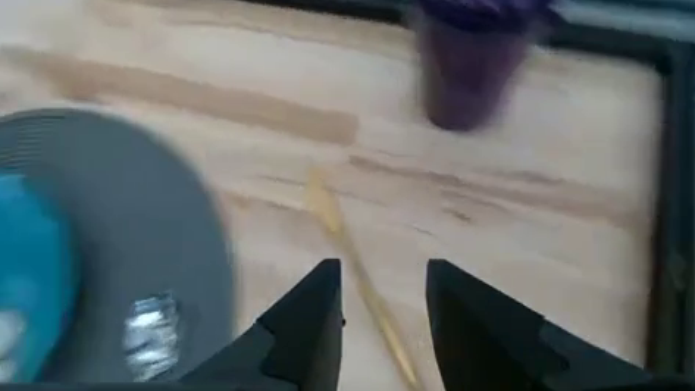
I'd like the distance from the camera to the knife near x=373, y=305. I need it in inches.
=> 12.3 inches.
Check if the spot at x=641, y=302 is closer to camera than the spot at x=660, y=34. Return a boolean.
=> True
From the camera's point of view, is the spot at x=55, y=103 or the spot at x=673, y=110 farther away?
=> The spot at x=55, y=103.
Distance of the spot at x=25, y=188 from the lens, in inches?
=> 14.2 inches.
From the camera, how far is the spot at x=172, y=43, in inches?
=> 16.7 inches.
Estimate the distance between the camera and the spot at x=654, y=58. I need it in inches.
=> 14.5 inches.
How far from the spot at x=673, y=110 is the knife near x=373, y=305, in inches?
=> 10.0 inches.
